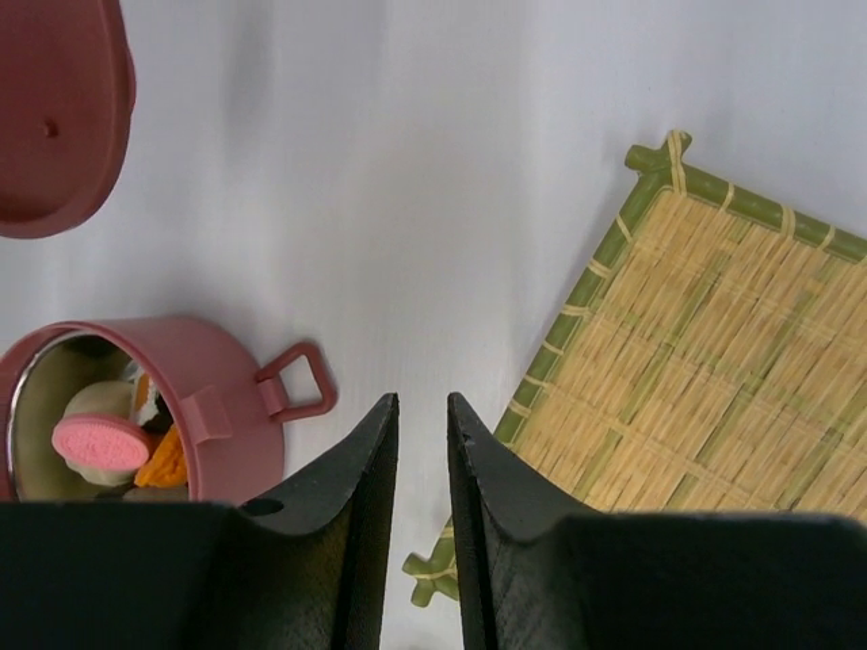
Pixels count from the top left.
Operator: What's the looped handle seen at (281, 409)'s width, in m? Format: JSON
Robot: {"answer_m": 0.038}
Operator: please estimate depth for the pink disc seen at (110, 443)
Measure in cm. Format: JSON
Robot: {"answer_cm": 26.2}
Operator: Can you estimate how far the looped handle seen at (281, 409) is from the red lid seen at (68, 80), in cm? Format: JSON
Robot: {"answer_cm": 17.3}
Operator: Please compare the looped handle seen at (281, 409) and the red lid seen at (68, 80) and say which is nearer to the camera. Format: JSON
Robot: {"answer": "red lid"}
